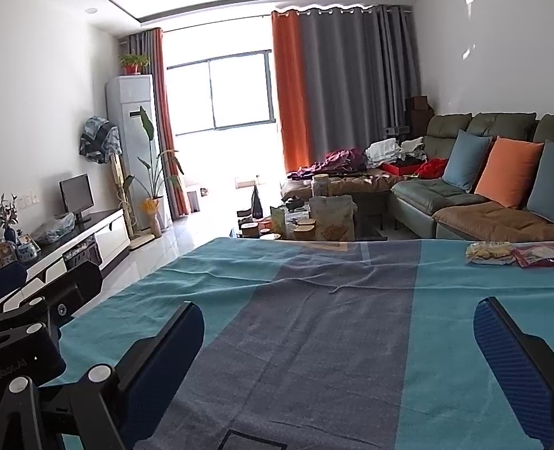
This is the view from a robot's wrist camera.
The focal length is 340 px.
Looking at this photo, what's the depth of the surface at (123, 208)? Roughly is fine.
3.2 metres
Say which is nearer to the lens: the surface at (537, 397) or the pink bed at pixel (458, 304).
can't see any pink bed
i need the depth for the pale snack packet at pixel (490, 253)
Roughly is fine.
0.3 metres
From the surface at (540, 25), how far is the red wrapper at pixel (547, 255)? Roughly is fine.
2.1 metres
